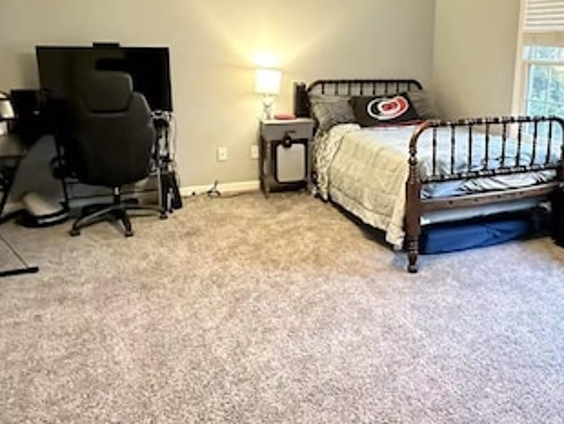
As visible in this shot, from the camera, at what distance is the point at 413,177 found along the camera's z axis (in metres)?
3.07

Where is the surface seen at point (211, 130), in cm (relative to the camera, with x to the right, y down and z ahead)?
(-62, -78, 467)

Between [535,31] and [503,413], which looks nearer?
[503,413]

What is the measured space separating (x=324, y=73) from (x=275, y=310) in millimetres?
2834

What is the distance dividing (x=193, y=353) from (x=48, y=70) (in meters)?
2.62

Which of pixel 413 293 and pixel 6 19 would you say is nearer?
pixel 413 293

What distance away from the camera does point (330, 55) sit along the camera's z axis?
479 centimetres

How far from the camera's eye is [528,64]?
388 cm

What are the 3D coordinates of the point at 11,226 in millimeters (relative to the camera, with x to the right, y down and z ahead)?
(-1998, 63, 4167)

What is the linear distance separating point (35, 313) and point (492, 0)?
420 centimetres

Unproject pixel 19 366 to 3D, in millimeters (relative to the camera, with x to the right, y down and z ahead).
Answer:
(-1103, 637, 2466)

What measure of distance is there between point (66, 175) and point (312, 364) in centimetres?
258

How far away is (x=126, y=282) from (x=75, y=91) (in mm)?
1433

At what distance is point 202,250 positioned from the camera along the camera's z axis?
3590 mm

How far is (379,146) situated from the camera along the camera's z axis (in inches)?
143

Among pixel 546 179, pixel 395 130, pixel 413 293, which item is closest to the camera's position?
pixel 413 293

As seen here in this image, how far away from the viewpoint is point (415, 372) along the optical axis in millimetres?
2237

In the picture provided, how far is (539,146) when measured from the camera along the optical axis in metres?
3.60

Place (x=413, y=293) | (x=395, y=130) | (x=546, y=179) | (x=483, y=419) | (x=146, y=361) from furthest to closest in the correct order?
1. (x=395, y=130)
2. (x=546, y=179)
3. (x=413, y=293)
4. (x=146, y=361)
5. (x=483, y=419)

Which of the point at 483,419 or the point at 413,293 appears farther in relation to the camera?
the point at 413,293

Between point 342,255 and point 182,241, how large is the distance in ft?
3.81

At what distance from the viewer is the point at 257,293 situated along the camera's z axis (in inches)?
118

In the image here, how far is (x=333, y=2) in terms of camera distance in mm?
4623
